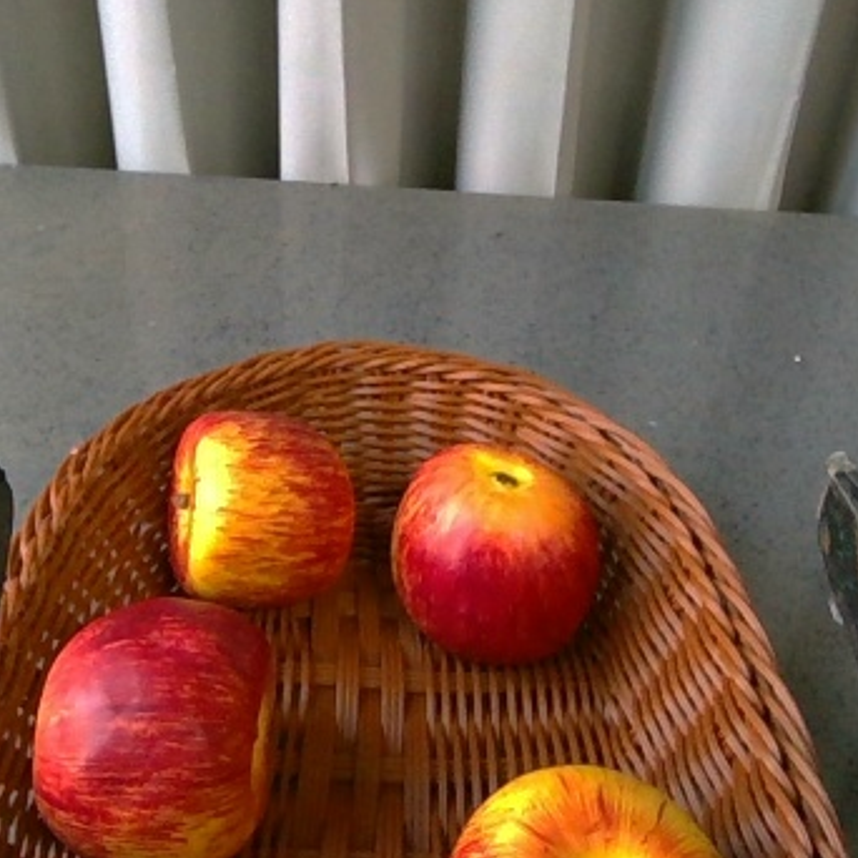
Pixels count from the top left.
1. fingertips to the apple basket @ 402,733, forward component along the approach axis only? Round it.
13 centimeters
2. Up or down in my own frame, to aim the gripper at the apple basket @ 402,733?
Down
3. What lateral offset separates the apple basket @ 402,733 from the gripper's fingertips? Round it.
Right: 2 centimeters
